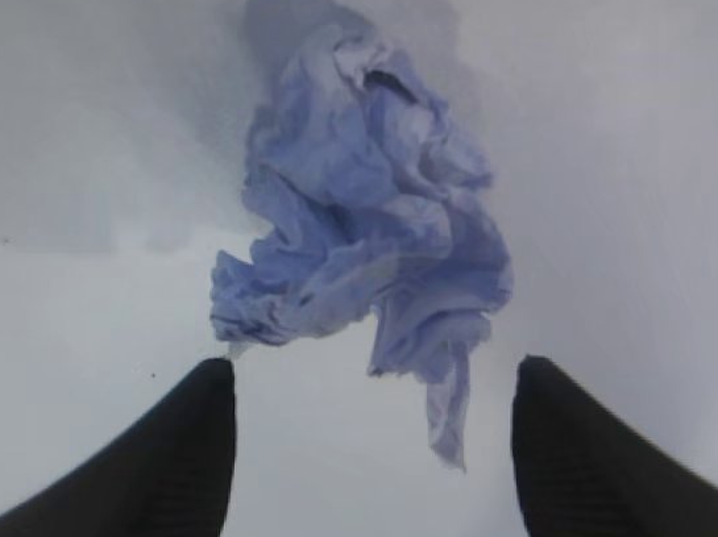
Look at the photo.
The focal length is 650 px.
the spot at pixel column 82, row 452 depth estimate	0.200 m
the spot at pixel column 301, row 59 depth estimate	0.127 m
the spot at pixel column 273, row 269 depth estimate	0.126 m
